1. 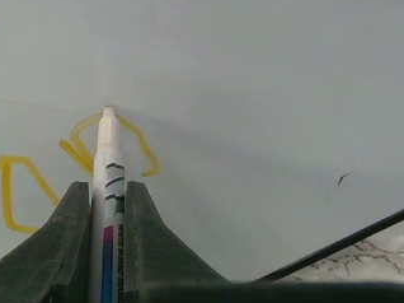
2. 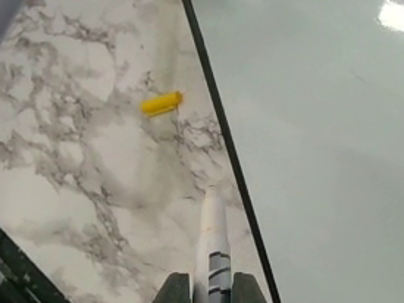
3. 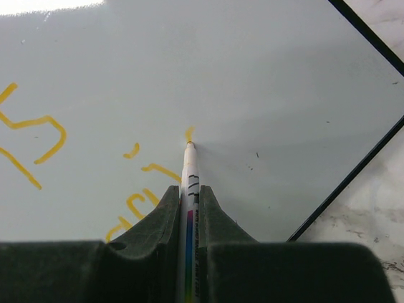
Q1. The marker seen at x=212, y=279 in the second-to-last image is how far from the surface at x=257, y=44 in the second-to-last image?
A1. About 23.2 cm

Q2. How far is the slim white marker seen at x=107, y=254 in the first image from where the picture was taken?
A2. About 10.4 cm

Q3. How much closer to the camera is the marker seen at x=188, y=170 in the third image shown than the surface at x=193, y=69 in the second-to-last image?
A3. 39.0 cm

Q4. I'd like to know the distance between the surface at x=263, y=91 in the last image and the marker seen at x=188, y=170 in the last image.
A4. About 6.9 cm

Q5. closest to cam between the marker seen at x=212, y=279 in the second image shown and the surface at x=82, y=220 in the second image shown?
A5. The marker seen at x=212, y=279 in the second image shown

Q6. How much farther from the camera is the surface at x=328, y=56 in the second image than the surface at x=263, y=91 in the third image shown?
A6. 15.3 cm

